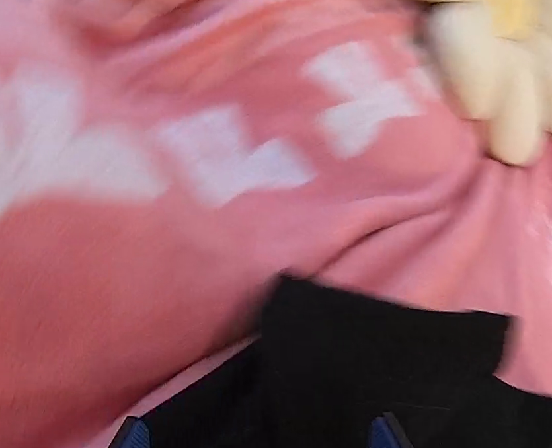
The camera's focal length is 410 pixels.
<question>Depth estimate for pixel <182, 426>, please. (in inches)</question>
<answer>5.1 in</answer>
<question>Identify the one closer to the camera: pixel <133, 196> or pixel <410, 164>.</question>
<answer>pixel <133, 196></answer>
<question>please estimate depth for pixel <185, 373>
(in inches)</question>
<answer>5.9 in</answer>
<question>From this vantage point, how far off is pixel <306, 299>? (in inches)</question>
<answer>6.8 in</answer>
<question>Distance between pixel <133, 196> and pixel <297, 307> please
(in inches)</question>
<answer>3.3 in</answer>
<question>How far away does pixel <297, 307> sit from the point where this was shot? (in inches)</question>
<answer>6.7 in</answer>
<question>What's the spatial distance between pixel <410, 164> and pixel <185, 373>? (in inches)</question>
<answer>10.2 in</answer>
